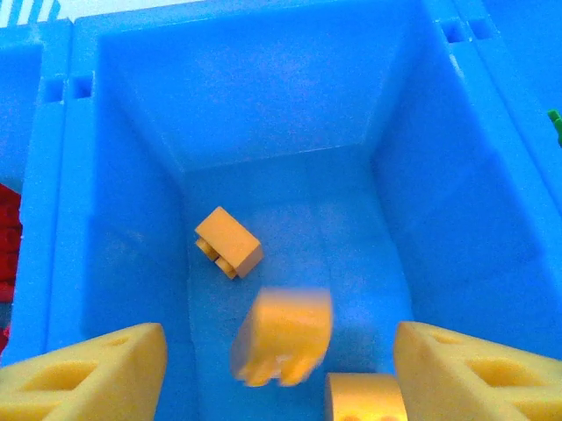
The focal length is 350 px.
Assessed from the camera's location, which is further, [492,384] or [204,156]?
[204,156]

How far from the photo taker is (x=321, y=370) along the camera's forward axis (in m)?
0.186

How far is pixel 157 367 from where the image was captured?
3.47 inches

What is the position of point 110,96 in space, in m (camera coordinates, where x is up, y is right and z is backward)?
(0.046, -0.066, -0.136)

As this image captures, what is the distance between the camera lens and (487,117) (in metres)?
0.116

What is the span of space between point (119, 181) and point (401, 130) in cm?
13.6

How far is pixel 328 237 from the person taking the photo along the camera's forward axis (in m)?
0.213

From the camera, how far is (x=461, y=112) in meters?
0.126

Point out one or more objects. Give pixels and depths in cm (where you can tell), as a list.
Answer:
- blue bin (263, 96): 17.5 cm
- blurred orange brick (281, 338)

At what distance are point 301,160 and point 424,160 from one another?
0.086 metres

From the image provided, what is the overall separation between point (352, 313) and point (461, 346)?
125 millimetres

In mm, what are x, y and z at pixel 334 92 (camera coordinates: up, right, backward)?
(63, 30, -181)

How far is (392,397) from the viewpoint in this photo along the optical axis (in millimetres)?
149

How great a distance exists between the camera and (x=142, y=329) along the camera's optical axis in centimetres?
8.4

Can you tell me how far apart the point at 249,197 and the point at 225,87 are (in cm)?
7.7

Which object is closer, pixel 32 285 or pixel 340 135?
pixel 32 285

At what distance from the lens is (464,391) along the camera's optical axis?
0.060 m
